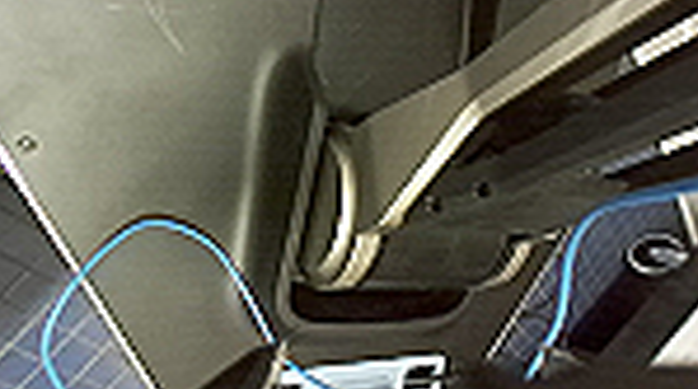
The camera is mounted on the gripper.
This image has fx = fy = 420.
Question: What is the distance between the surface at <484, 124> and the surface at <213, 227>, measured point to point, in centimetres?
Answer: 20.9 centimetres

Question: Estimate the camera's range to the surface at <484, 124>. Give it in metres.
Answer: 0.226 metres

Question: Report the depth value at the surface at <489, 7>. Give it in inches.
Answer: 17.0 inches

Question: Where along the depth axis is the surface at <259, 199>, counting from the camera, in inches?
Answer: 12.8 inches

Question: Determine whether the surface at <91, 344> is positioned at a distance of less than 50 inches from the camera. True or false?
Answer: True

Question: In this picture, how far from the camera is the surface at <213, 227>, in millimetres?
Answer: 319 millimetres

